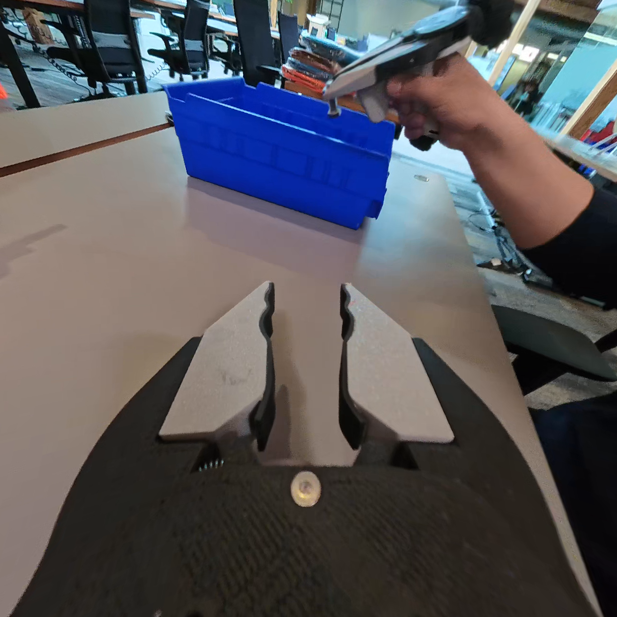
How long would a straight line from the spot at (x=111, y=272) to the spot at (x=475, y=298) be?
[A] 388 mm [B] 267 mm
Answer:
[A]
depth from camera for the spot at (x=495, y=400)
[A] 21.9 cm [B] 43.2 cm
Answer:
[A]
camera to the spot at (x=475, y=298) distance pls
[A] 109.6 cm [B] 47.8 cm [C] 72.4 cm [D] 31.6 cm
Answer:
[D]
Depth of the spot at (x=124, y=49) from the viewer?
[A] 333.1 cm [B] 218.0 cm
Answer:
[B]
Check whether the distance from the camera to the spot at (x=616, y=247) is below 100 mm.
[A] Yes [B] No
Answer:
[B]
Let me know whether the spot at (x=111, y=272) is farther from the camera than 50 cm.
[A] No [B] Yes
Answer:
[A]
